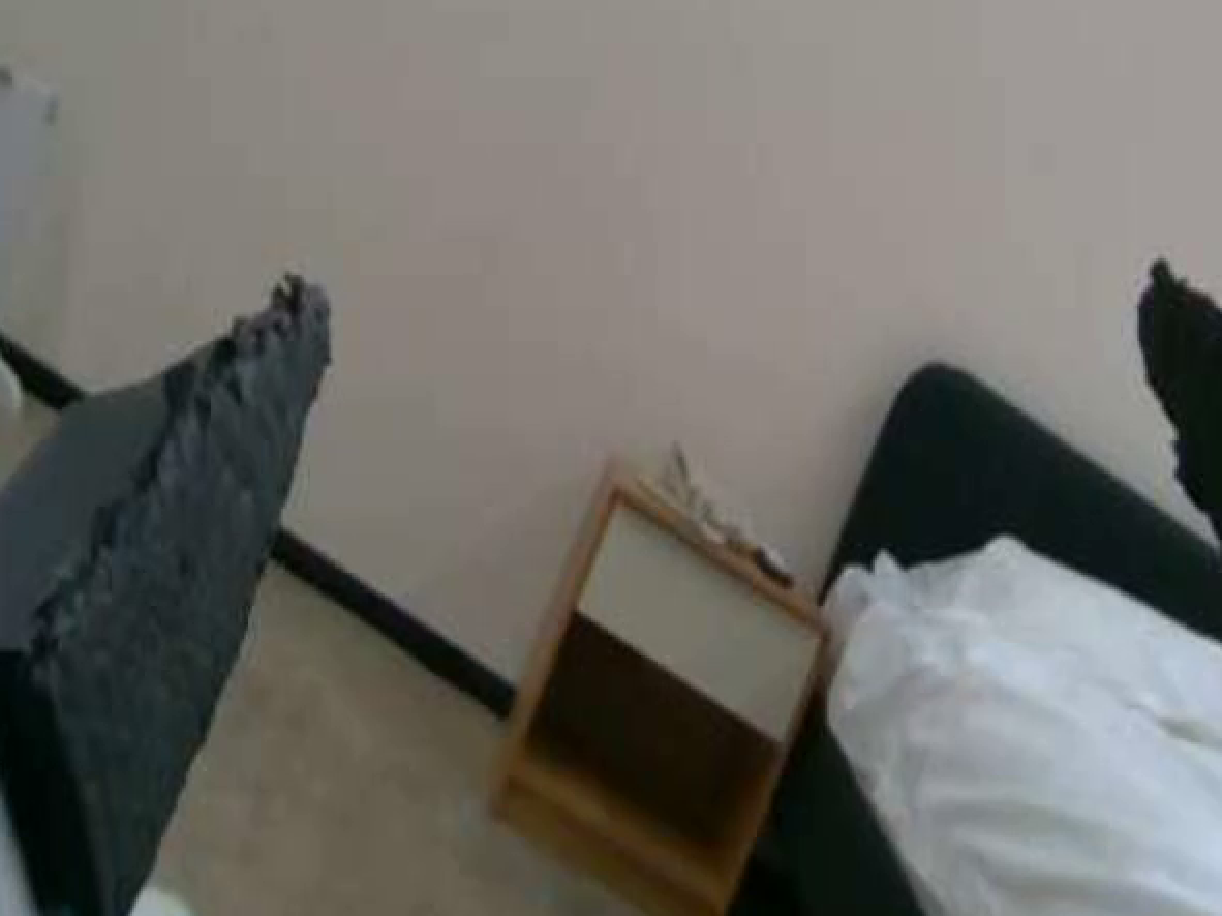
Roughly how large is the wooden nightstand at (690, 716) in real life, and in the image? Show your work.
Actual size ≈ 41.2 cm
Opposite edges: (533, 657), (784, 752)
Apparent size = sqrt((784 - 533)^2 + (752 - 657)^2) = 268 px
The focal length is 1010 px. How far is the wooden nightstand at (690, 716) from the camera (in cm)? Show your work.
Depth = focal length * actual size / apparent size = 1010 * 41.2 / 268 = 155.3 cm
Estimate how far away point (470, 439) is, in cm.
189.1
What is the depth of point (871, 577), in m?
1.76
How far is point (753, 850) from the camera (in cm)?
161.6
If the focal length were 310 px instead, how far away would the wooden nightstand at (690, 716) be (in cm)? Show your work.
Depth = focal length * actual size / apparent size = 310 * 41.2 / 268 = 47.7 cm
